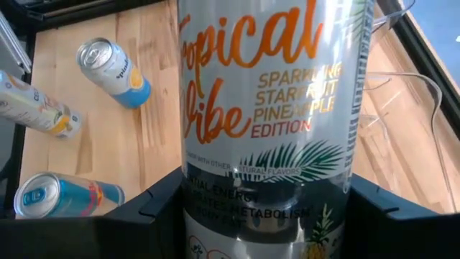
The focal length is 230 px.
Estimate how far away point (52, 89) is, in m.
0.468
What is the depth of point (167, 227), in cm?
6.3
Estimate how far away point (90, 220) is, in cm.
3.5
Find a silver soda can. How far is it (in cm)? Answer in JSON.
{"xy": [275, 52], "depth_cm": 5.5}
